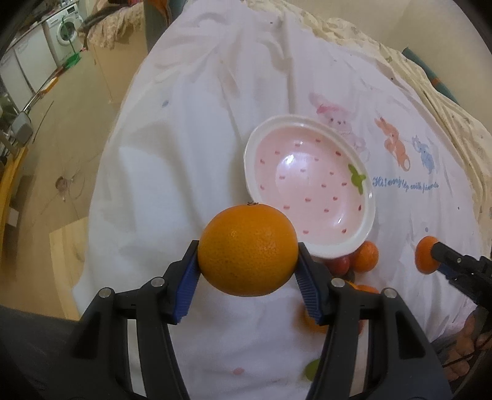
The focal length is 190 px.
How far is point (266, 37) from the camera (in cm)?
36.3
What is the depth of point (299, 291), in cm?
17.9
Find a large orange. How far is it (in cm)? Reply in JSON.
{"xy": [248, 249], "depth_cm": 9.0}
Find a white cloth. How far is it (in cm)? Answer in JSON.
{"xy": [228, 67], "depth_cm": 28.1}
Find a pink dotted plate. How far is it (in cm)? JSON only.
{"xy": [301, 170], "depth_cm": 24.8}
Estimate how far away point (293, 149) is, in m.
0.26
